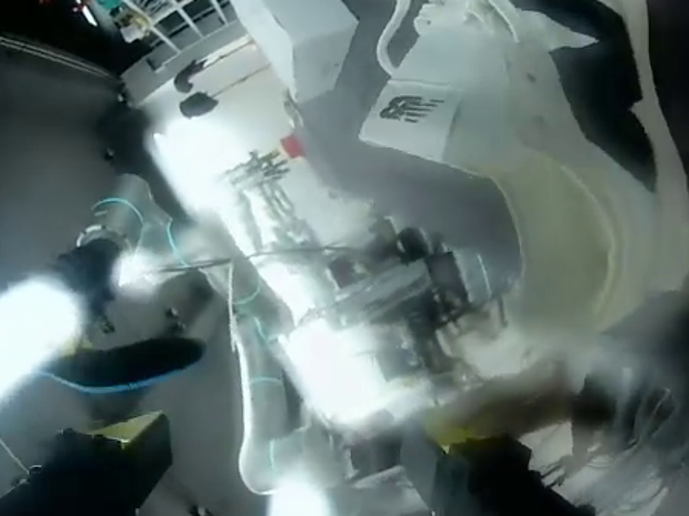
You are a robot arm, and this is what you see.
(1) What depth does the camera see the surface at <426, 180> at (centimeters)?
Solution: about 53.3 centimeters
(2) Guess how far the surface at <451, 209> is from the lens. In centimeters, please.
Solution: about 49.3 centimeters
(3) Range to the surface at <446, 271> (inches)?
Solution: about 79.8 inches
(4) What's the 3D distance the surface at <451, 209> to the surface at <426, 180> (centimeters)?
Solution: about 7.3 centimeters
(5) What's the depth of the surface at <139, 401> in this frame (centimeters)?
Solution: about 217.4 centimeters
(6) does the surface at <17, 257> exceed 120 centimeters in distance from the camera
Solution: yes
